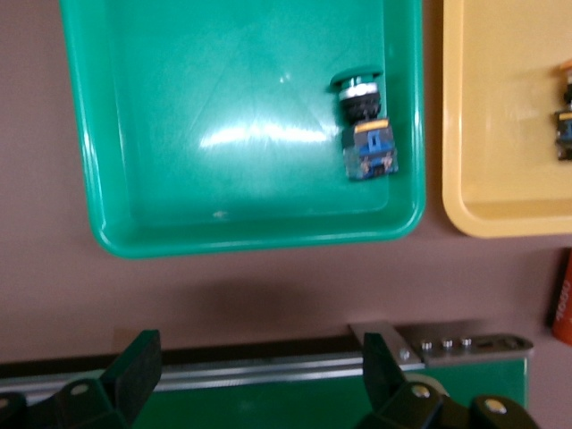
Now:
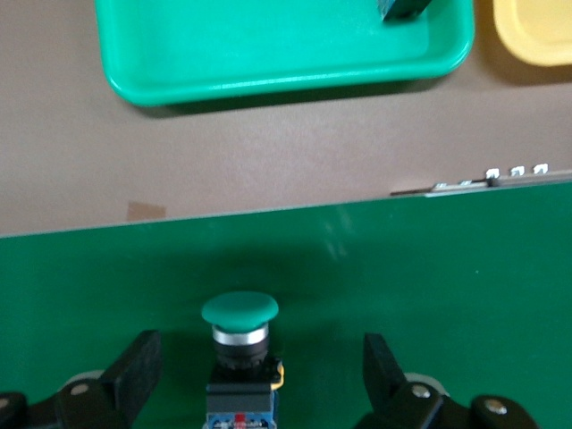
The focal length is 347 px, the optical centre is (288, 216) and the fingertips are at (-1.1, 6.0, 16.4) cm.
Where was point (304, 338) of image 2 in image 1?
out of view
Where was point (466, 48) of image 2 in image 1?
[417, 218]
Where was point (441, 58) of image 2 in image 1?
[396, 225]
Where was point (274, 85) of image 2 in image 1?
[251, 246]
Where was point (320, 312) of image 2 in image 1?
out of view
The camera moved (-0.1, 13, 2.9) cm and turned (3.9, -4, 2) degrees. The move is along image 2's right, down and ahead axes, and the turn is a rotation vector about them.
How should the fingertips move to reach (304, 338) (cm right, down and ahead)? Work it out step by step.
Same point in image 1: out of view, so can't triangulate
Depth by eye ≈ 19.4 cm
Right of the camera = (x − centre x) × depth ÷ focal length = (304 − 288) × 19.4 ÷ 347 = 0.9 cm
Down from the camera = (y − centre y) × depth ÷ focal length = (338 − 216) × 19.4 ÷ 347 = 6.8 cm
Offset = (right, down, depth) − fingertips = (0.9, 6.8, 19.4) − (-1.1, 6.0, 16.4) = (2.0, 0.8, 3.0) cm
If I closed now, would that point be between the fingertips? no
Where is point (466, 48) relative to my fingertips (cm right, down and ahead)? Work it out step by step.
Same point in image 1: (417, 218)
Lens distortion: small
With the camera's turn undone = (417, 218) rotated by (-3.9, 4, -2) degrees = (446, 237)
Disparity in y = 237 − 48 = 189 px
Pixels from centre = 237 − 216 = 21 px
Depth = (focal length × move down − pixels from centre × move ahead) ÷ disparity = (347 × 13 − 21 × 2.9) ÷ 189 = (4511 − 60.9) ÷ 189 = 4450.1 ÷ 189 = 23.5 cm
Right of the camera ≈ 12.2 cm
Down from the camera ≈ -11.5 cm
Offset = (right, down, depth) − fingertips = (12.2, -11.5, 23.5) − (-1.1, 6.0, 16.4) = (13.3, -17.5, 7.1) cm
If I closed now, would that point be between the fingertips? no
